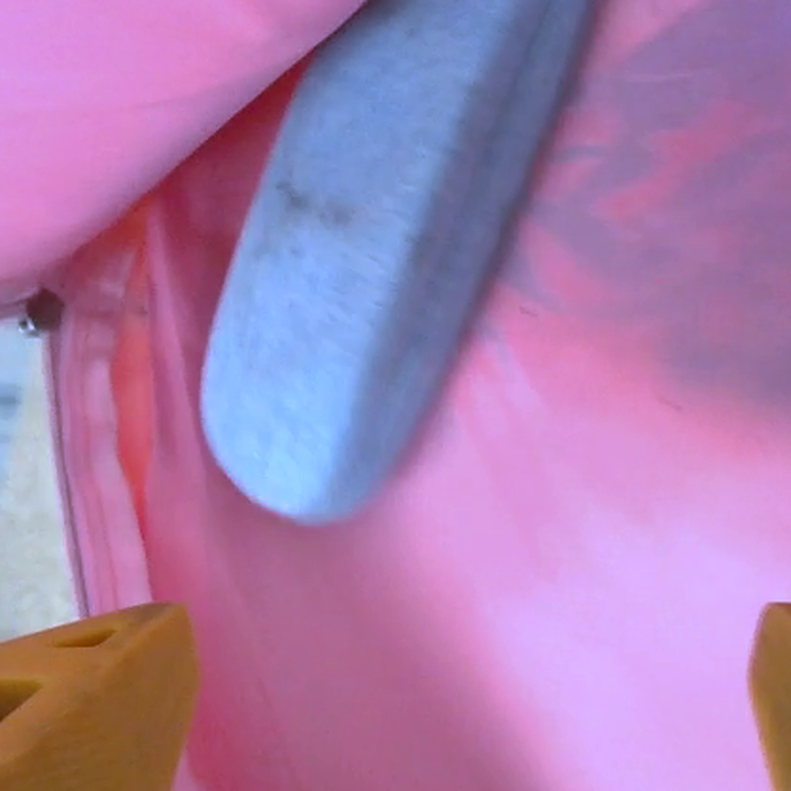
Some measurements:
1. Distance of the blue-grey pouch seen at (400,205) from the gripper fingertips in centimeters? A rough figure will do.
10
